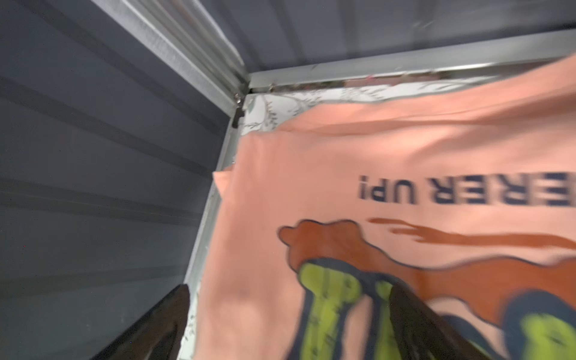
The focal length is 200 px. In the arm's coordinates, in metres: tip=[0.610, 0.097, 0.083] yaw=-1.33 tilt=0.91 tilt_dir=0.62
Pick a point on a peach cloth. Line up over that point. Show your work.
Peach cloth: pixel (499, 128)
Going straight down, the gripper lands at: (309, 288)
Gap right in the image ≈ 0.112 m
Gap up in the image ≈ 0.080 m
Image right, in the arm's axes = (cos(yaw), sin(yaw)) = (cos(-1.33), sin(-1.33)) = (0.238, -0.971)
Image up, in the arm's axes = (-sin(yaw), cos(yaw)) = (0.971, 0.238)
Move = gap right × image right + gap up × image up = 0.112 × (0.238, -0.971) + 0.080 × (0.971, 0.238) = (0.104, -0.090) m
New position = tip + move = (0.610, 0.097) + (0.104, -0.090) = (0.714, 0.007) m
Distance to move = √(0.104² + (-0.090)²) = 0.138 m
Lined up already (within 0.02 m)? 0.138 ≥ 0.02, so no
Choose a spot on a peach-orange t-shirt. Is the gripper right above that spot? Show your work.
Peach-orange t-shirt: pixel (423, 193)
Going straight down, the gripper lands at: (309, 288)
Gap right in the image ≈ 0.070 m
Gap up in the image ≈ 0.049 m
Image right, in the arm's axes = (cos(yaw), sin(yaw)) = (cos(-1.33), sin(-1.33)) = (0.238, -0.971)
Image up, in the arm's axes = (-sin(yaw), cos(yaw)) = (0.971, 0.238)
Move = gap right × image right + gap up × image up = 0.070 × (0.238, -0.971) + 0.049 × (0.971, 0.238) = (0.064, -0.056) m
New position = tip + move = (0.610, 0.097) + (0.064, -0.056) = (0.674, 0.041) m
Distance to move = √(0.064² + (-0.056)²) = 0.085 m
Lined up (within 0.02 m)? 0.085 ≥ 0.02, so no
